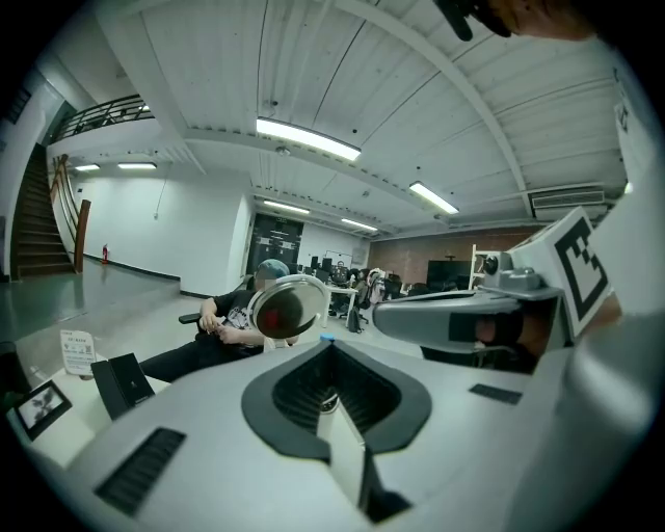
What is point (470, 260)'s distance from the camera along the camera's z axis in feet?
9.68

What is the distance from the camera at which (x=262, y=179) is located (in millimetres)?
3255

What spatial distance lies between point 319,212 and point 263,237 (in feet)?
6.08

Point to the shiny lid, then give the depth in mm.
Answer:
(286, 309), 221 mm

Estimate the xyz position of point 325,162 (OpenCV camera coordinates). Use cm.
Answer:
(-8.8, -166.3, 227.3)

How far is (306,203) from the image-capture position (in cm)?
417.8

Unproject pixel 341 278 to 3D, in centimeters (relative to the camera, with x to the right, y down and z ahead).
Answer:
(19.0, 25.8, 291.6)

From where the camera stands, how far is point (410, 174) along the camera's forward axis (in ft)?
7.47

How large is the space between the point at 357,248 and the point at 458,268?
9.160ft

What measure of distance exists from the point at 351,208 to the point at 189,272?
4.38 meters

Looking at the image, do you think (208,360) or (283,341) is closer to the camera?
(283,341)

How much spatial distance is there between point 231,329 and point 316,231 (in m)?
4.10

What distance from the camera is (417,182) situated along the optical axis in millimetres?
1968

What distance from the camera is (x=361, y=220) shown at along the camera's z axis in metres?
4.62

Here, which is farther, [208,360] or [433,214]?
[433,214]

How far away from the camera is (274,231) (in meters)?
4.58

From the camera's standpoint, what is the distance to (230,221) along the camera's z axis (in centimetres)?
295.0

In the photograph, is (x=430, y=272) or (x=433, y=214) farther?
(x=430, y=272)
